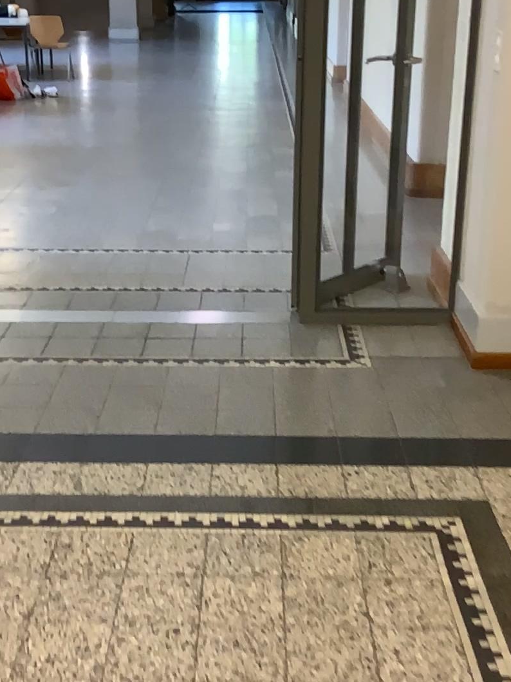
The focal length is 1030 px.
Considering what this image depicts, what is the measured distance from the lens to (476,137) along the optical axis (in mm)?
4040

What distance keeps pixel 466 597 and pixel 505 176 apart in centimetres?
175

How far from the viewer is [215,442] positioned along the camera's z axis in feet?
11.0

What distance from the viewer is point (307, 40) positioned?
4031 millimetres

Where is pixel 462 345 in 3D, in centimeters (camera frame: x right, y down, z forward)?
(83, 2, 416)

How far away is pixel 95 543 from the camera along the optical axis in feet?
9.15

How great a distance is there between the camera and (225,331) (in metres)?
4.29

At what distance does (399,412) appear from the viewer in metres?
3.57

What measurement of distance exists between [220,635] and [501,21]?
241 centimetres

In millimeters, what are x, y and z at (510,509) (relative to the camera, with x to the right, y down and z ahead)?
(722, 477, 2970)

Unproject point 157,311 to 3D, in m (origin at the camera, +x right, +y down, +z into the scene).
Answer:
(-0.43, -0.13, 4.50)

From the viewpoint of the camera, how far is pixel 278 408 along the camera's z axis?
359cm

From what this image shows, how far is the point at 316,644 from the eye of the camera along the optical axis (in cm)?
241

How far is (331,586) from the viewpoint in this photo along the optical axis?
2618mm
